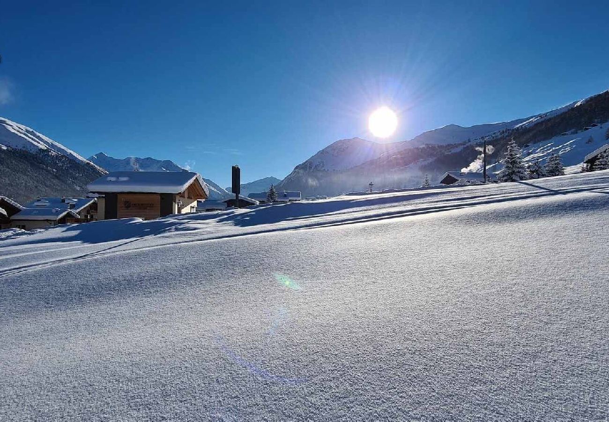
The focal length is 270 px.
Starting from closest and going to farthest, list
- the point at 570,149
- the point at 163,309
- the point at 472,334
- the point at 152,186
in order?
the point at 472,334 < the point at 163,309 < the point at 152,186 < the point at 570,149

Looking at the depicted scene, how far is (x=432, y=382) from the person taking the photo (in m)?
1.44

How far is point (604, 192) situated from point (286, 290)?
6.15 meters

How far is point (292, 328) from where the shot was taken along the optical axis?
2.03m

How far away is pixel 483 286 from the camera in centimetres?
236

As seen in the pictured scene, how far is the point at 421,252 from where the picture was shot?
10.9 ft

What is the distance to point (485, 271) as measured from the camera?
264 cm

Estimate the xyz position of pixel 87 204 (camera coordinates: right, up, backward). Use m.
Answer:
(-28.65, 0.90, -35.09)

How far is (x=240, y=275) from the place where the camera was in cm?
319

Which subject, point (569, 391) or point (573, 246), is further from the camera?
point (573, 246)

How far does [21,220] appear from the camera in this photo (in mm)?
28078

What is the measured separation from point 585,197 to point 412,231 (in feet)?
10.5

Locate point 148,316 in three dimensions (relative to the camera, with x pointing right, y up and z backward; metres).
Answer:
(-1.45, -0.98, -2.48)

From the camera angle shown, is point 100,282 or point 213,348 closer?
point 213,348

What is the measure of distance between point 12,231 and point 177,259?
870 cm

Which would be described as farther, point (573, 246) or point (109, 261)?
point (109, 261)

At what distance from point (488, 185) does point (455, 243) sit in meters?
7.74

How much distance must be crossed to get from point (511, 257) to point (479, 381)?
77.6 inches

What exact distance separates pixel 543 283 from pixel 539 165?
3919cm

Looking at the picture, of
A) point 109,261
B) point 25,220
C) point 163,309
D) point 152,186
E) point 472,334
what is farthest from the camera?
point 25,220

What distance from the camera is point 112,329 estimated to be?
230 cm

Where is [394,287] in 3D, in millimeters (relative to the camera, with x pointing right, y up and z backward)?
(857, -728, -2527)

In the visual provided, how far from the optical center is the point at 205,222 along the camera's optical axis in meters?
7.75
